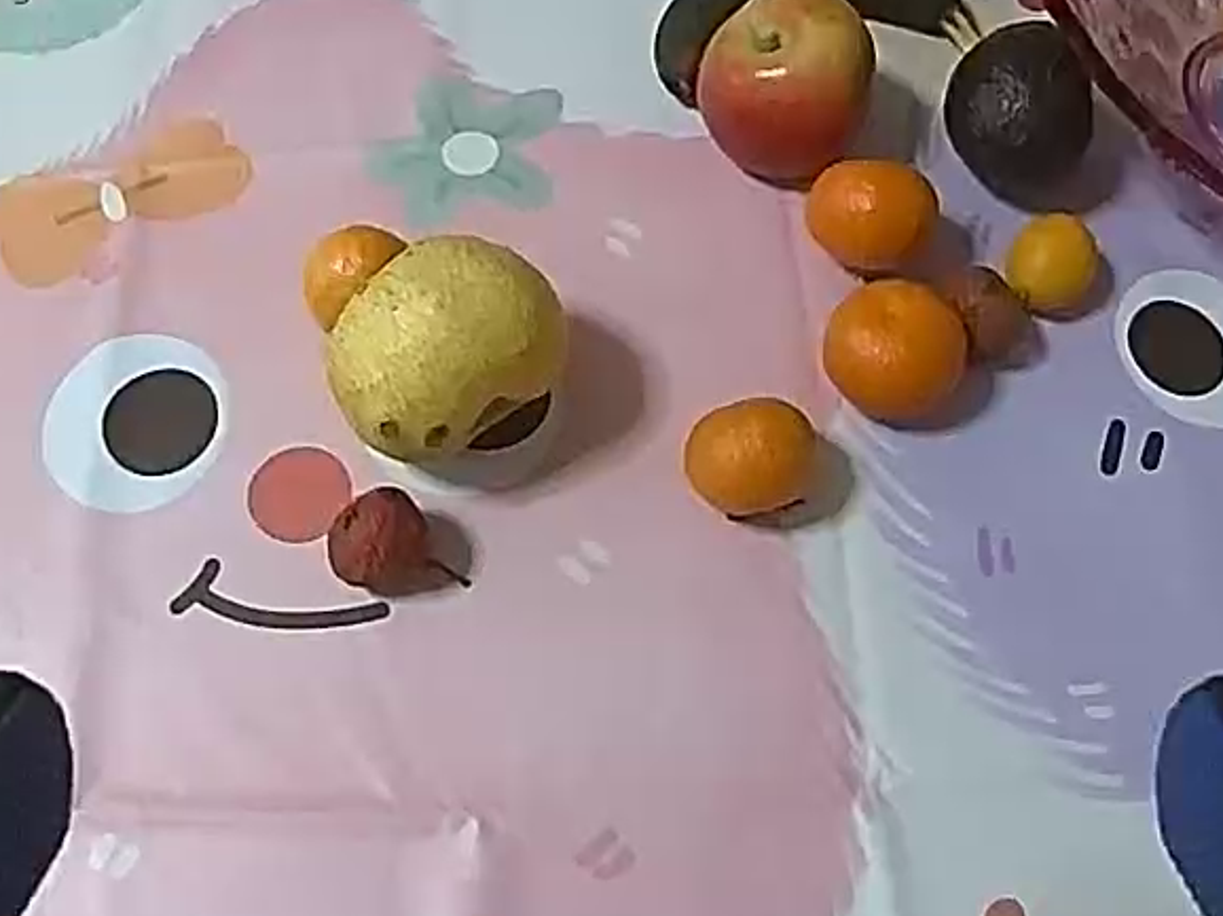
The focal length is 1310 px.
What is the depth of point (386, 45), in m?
0.515
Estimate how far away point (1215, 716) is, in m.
0.100
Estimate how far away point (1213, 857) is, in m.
0.098
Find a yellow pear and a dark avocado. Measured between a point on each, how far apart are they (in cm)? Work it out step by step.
Yellow pear: at (443, 352), depth ≈ 36.6 cm
Dark avocado: at (1018, 115), depth ≈ 43.6 cm
Offset in the image plane ≈ 20.7 cm
Depth offset = 43.6 - 36.6 = 7.0 cm
Total distance = √(offset in the image plane² + depth offset²) = √(20.7² + 7.0²) = 21.9 cm
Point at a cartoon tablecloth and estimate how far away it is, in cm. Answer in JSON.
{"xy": [612, 788], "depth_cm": 35.7}
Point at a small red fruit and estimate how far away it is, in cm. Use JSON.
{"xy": [384, 540], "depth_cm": 37.1}
